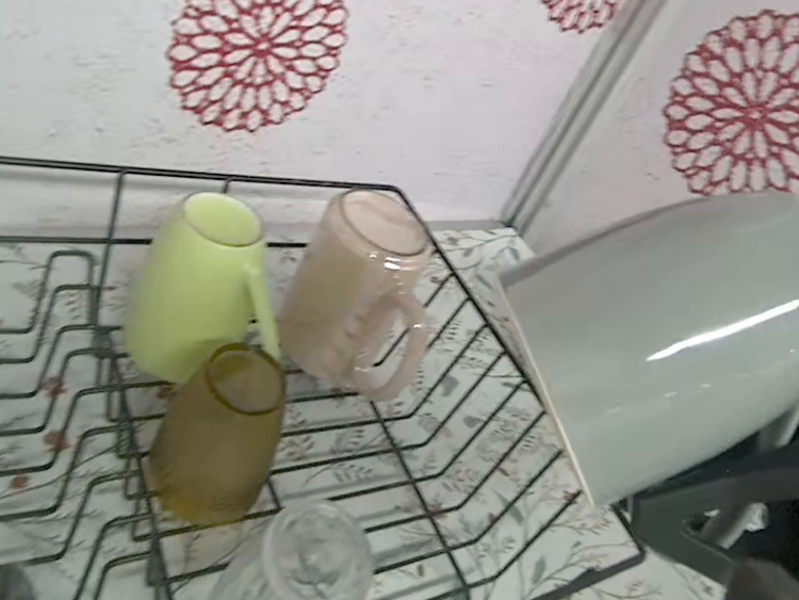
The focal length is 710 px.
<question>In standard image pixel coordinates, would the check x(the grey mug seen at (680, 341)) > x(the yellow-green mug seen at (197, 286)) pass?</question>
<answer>Yes.</answer>
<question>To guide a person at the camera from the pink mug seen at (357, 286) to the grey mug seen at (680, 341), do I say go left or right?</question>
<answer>Right.</answer>
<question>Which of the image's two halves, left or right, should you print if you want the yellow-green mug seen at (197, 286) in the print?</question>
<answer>Left.</answer>
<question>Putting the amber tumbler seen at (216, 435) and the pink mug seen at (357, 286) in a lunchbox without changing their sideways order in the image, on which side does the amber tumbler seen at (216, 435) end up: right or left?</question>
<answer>Left.</answer>
